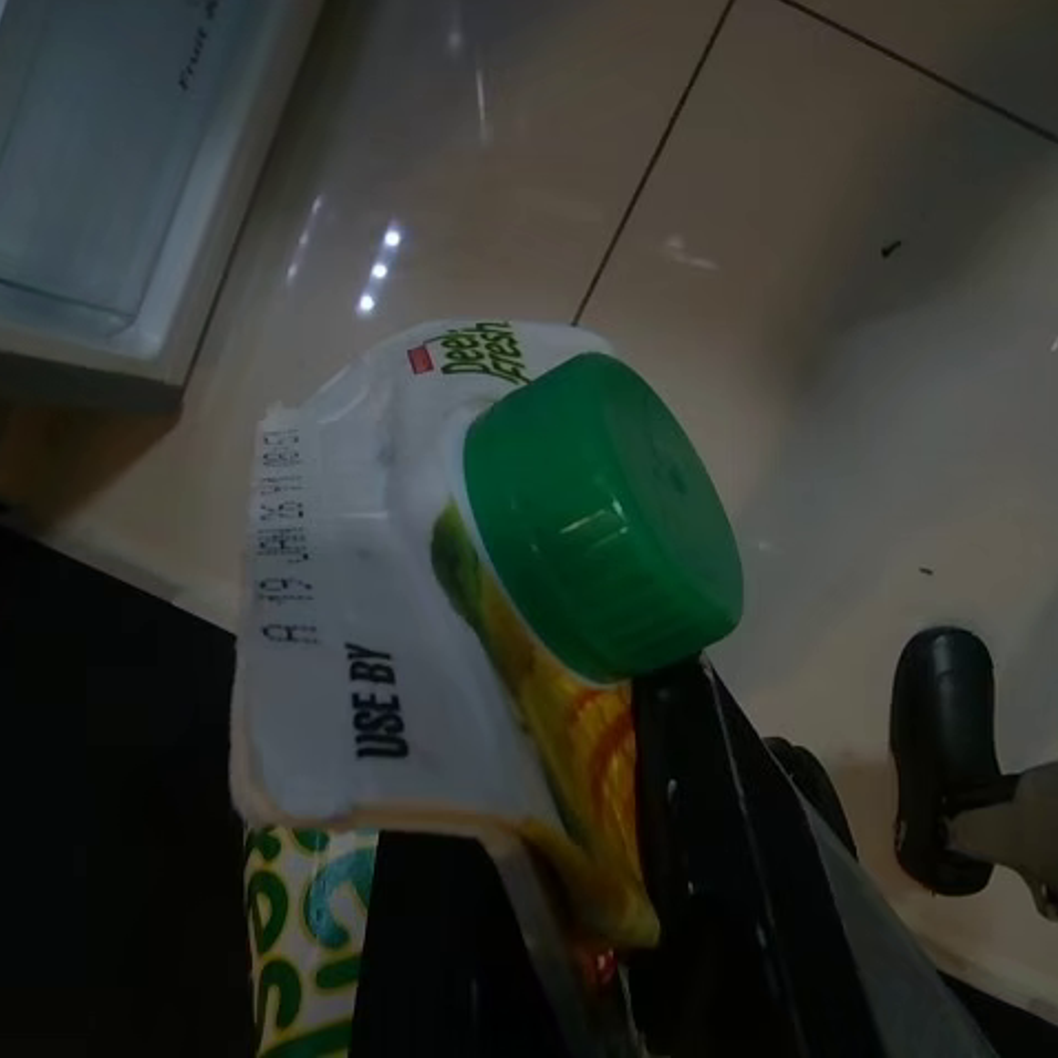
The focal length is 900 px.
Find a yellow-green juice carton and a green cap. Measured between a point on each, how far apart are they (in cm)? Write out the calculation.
Yellow-green juice carton: at (355, 662), depth ≈ 6.4 cm
Green cap: at (600, 516), depth ≈ 6.8 cm
Gap in the image plane ≈ 2.1 cm
Depth gap = 6.8 − 6.4 = 0.4 cm
Distance = √(gap in the image plane² + depth gap²) = √(2.1² + 0.4²) = 2.1 cm
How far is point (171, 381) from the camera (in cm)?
62.9
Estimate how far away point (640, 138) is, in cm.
63.3
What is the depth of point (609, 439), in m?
0.070
